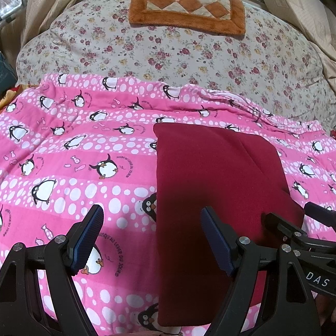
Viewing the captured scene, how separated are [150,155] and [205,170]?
123 millimetres

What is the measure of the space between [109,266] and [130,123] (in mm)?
328

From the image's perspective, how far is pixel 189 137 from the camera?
21.7 centimetres

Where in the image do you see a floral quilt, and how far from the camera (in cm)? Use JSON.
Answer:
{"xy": [179, 59], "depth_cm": 40.8}

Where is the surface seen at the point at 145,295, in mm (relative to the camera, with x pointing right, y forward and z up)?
(-20, 127, -134)

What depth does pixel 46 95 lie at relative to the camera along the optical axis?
1.144 feet

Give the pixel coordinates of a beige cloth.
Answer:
[328, 51]

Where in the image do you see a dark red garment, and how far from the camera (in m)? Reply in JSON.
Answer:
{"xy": [212, 186], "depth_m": 0.164}

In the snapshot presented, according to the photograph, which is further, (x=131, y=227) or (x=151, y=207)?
(x=151, y=207)

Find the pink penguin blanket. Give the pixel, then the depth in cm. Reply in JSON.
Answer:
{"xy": [55, 168], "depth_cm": 23.1}

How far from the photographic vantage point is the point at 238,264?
0.061 metres

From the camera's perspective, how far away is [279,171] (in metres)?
0.181

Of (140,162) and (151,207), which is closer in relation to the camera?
(151,207)

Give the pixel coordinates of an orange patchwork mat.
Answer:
(186, 12)

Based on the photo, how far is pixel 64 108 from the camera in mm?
373

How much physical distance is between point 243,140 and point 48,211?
0.298 m

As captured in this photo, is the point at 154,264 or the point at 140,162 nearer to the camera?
the point at 154,264

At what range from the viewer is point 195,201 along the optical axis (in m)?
0.152

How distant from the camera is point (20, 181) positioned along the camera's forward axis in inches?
8.10

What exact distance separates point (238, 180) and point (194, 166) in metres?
0.054

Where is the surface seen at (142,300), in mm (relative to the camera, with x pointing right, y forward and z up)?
(-22, 123, -138)

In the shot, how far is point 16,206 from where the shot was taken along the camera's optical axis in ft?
0.544
